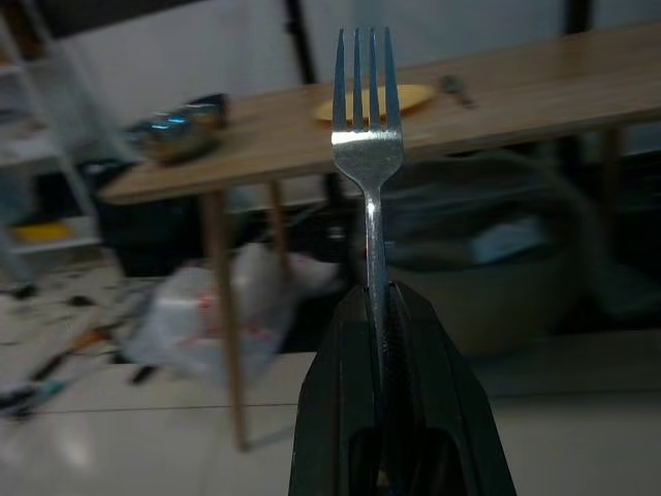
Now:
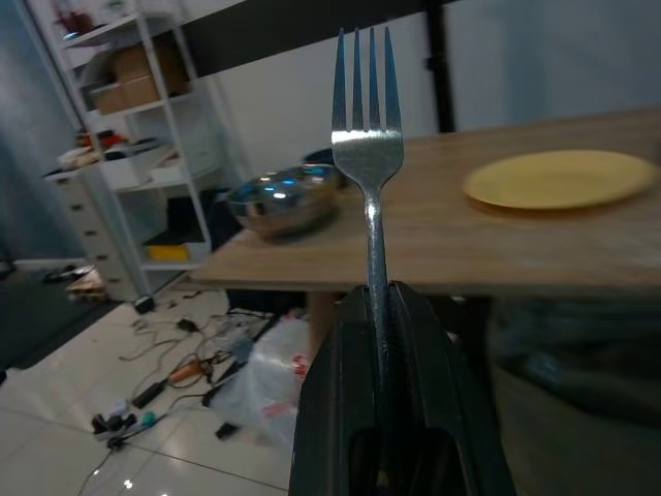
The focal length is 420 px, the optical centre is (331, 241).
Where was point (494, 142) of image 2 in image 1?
hidden
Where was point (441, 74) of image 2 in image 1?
[301, 37]
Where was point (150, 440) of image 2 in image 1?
[58, 404]
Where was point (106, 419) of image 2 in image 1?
[3, 398]
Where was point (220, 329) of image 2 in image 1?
[116, 297]
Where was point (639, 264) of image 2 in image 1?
[416, 138]
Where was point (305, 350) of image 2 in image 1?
[208, 287]
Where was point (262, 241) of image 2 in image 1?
[161, 166]
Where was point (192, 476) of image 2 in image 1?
[112, 420]
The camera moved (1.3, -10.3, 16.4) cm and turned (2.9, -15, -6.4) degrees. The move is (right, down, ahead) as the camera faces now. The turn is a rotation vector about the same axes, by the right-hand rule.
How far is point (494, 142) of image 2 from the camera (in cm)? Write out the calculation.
In image 1: hidden, so can't triangulate
Depth by eye ≈ 77.5 cm
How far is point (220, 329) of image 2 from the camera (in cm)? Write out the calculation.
In image 1: (116, 297)
Lens distortion: small
Corrected for the turn = (116, 297) rotated by (-2.9, 15, 6.4) degrees = (234, 296)
Shift in y = 296 − 329 = -33 px
Pixels from centre = 296 − 241 = 55 px
Depth = (focal length × move down − pixels from centre × move ahead) / shift = (420 × (-10.3) − 55 × 16.4) / (-33) = (-4326 − 902) / (-33) = -5228 / (-33) = 158.4 cm
